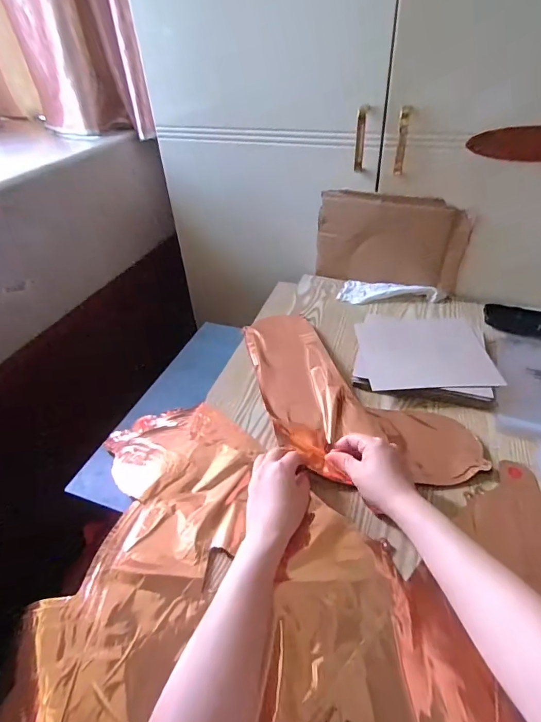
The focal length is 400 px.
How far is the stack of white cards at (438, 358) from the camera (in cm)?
65.4
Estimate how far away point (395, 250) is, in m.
0.765
